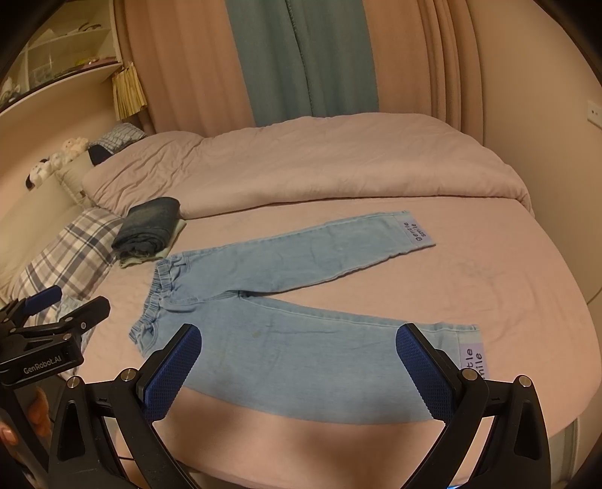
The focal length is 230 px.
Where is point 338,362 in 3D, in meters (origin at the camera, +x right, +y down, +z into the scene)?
(0.053, 0.160, 0.317)

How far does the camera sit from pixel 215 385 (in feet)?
1.025

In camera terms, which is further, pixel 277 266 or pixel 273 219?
pixel 273 219

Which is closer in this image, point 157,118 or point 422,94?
point 422,94

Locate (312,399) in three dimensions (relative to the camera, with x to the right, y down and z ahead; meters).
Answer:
(0.014, 0.203, 0.281)

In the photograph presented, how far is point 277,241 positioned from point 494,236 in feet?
1.769

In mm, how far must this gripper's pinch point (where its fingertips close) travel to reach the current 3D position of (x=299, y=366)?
234

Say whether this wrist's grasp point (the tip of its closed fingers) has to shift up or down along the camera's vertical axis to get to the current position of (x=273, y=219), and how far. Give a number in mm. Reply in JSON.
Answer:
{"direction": "up", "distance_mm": 134}

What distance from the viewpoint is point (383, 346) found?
32.0cm

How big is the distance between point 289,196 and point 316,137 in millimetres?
413

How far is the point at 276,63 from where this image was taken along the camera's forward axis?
3.165 ft

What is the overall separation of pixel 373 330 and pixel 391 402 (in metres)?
0.122

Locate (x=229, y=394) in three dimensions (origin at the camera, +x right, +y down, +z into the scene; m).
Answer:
(-0.113, 0.216, 0.300)

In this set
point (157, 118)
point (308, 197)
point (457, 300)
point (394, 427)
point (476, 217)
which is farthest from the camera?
point (157, 118)

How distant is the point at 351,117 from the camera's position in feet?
3.276

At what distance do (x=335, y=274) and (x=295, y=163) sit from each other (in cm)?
43.4

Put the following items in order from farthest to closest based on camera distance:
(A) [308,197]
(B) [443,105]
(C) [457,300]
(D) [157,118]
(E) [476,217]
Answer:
1. (D) [157,118]
2. (B) [443,105]
3. (A) [308,197]
4. (E) [476,217]
5. (C) [457,300]

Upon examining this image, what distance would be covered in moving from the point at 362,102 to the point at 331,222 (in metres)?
0.967

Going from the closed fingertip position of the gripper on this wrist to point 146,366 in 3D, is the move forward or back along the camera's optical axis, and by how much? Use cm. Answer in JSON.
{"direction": "back", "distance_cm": 6.0}

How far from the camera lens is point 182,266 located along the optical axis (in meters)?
0.533

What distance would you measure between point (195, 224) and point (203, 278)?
30.6 cm

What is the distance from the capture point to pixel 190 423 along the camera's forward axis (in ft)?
0.858

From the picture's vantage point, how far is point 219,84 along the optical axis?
105.9 cm

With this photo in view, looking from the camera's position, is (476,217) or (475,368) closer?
(475,368)

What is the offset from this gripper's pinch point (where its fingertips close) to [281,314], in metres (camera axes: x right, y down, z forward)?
(-0.038, 0.068, 0.268)

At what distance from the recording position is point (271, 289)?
0.434 metres

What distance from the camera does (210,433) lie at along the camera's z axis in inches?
9.85
